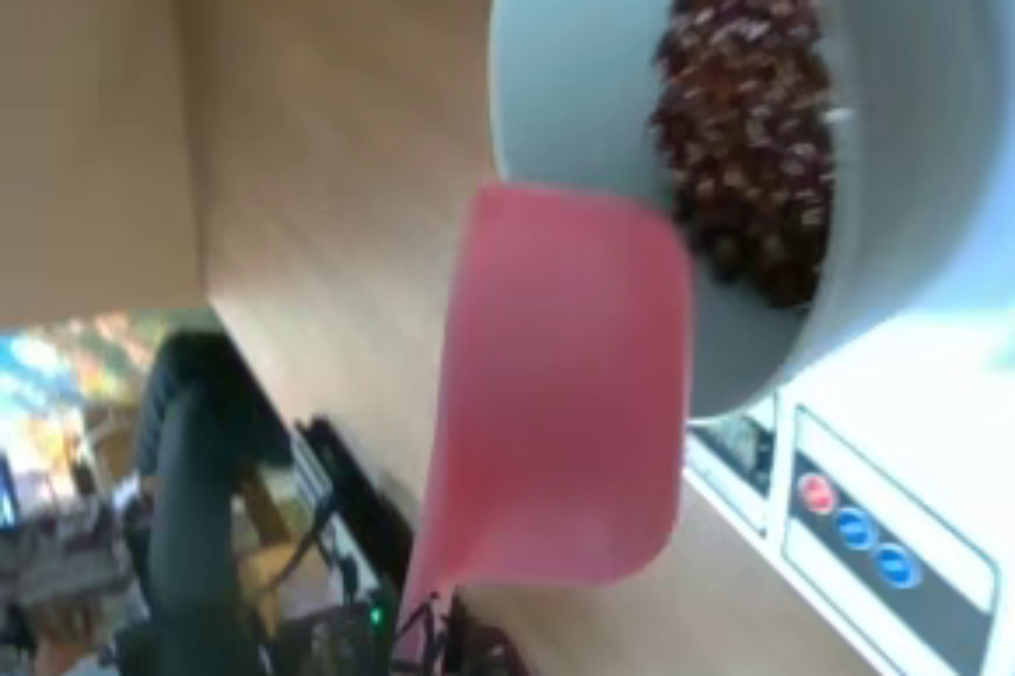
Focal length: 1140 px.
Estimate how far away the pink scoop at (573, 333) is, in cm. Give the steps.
Real span ≈ 4.1 cm
Opposite edges: (536, 581), (594, 197)
Span in the image = √((594 - 536)² + (581 - 197)²) = 388 px
Depth = focal length × real span / span in the image = 1140 × 4.1 / 388 = 12.0 cm
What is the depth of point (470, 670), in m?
0.08
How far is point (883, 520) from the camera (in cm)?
27.2
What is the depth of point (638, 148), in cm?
27.7
